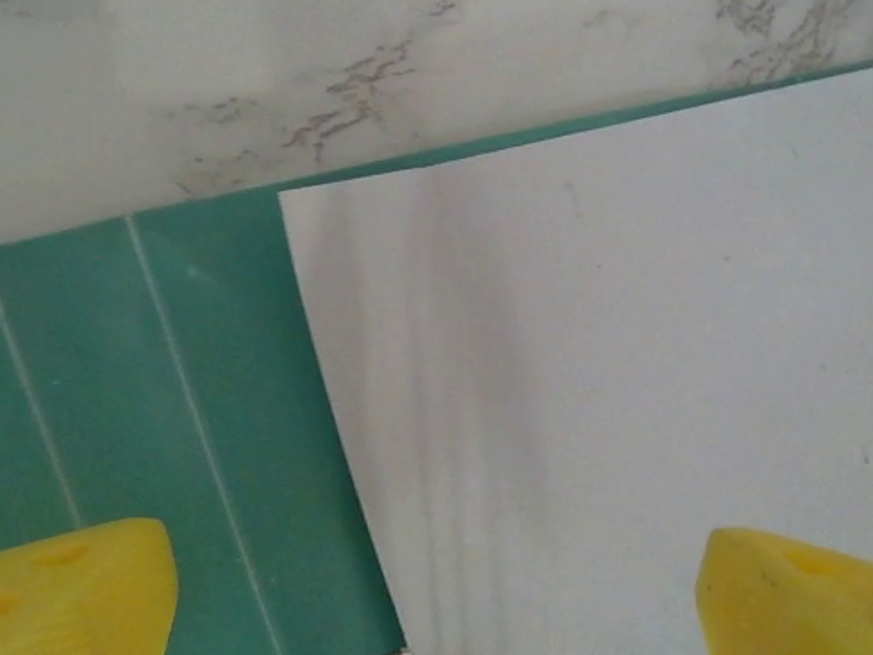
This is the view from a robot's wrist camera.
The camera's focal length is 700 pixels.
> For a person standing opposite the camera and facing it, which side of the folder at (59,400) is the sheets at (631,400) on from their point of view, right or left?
left
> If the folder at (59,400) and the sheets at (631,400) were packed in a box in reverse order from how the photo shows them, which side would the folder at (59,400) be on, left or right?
right
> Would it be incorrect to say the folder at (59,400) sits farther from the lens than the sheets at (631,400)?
yes
